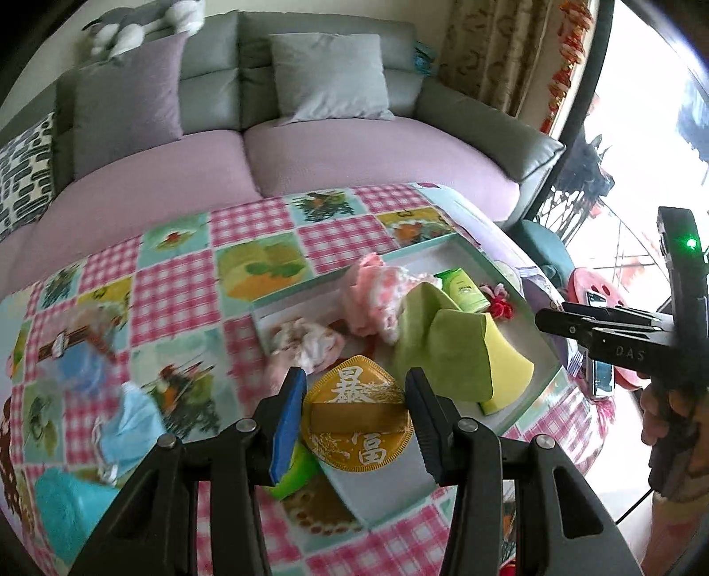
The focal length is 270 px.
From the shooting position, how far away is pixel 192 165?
1.595 feet

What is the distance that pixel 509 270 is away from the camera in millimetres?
372

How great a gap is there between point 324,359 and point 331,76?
2.816 ft

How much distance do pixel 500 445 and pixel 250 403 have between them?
0.22 meters

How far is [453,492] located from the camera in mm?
194

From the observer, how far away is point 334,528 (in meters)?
0.17

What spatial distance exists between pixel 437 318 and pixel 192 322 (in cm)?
26.0

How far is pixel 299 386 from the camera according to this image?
4.11 inches

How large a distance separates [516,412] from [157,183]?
724 mm

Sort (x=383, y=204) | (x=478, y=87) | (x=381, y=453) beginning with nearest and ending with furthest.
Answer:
(x=381, y=453)
(x=383, y=204)
(x=478, y=87)

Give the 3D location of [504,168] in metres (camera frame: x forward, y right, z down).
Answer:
(0.718, 0.500, -0.454)

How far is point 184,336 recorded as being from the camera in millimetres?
254

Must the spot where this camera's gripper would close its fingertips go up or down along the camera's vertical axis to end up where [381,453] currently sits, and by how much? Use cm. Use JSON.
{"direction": "down", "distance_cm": 2.8}

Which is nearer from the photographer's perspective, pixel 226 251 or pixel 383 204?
pixel 226 251

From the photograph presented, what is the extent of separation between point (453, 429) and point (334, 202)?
41.1 centimetres

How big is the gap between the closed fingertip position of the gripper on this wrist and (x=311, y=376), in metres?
0.11

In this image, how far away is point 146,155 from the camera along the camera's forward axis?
50.7cm

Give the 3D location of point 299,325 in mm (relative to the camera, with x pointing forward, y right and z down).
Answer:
(239, -48, 18)

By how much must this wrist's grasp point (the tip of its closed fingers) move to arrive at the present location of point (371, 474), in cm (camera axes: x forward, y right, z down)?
(6.9, 1.5, 10.9)

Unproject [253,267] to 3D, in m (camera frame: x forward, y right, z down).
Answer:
(0.322, -0.124, -0.047)

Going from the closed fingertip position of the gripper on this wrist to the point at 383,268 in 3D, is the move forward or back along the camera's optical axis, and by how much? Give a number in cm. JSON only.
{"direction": "forward", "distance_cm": 10.7}

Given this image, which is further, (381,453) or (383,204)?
(383,204)

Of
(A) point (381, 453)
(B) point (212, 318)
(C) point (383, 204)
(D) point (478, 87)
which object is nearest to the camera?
(A) point (381, 453)

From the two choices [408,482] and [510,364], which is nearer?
[408,482]

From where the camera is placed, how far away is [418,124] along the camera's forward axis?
0.83 metres

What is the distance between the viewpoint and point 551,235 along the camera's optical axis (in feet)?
2.94

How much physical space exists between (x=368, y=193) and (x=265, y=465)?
462 mm
